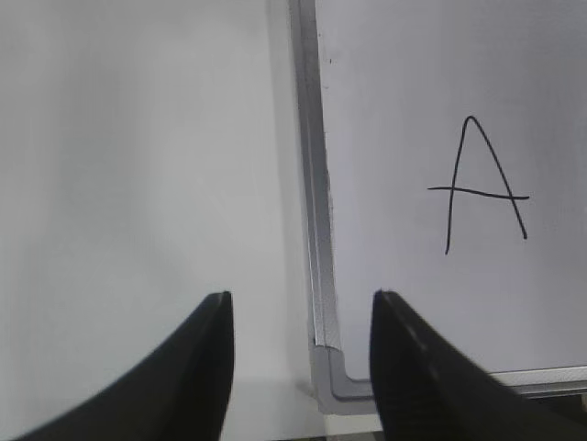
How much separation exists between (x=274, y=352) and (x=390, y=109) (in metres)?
0.19

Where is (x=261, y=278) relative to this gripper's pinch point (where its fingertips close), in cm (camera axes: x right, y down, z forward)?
(-2.5, 1.6, 19.9)

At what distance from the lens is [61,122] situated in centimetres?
31.4

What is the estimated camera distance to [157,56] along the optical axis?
0.31 m

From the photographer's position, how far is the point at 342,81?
1.026ft

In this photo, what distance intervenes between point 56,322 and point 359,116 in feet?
0.84

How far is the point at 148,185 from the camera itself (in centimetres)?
31.7

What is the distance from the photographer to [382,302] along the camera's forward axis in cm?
10.8

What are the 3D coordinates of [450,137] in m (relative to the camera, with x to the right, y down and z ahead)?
(0.109, -0.047, 0.315)

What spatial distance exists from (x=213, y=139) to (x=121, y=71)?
0.255 ft

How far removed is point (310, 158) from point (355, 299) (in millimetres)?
104

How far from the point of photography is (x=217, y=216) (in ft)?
1.04

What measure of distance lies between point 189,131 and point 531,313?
27.1cm

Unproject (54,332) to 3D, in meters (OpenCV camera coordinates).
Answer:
(-0.167, 0.088, 0.319)

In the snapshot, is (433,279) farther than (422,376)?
Yes

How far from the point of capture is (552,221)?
318 millimetres

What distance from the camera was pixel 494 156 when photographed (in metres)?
0.32

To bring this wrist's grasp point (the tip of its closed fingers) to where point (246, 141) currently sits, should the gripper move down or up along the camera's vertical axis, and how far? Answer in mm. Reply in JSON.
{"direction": "up", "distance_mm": 81}

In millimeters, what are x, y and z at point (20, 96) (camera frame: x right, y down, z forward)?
(-188, -75, 313)

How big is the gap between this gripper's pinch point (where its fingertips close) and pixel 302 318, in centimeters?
20.5

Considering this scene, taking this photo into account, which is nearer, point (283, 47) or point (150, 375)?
point (150, 375)

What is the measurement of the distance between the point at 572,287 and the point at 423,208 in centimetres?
11.9

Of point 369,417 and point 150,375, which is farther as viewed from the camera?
point 369,417

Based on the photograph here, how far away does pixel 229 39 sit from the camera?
0.31 metres

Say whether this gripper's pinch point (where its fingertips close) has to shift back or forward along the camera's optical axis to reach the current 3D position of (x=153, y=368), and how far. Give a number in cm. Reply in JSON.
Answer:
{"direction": "back", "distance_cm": 3.9}
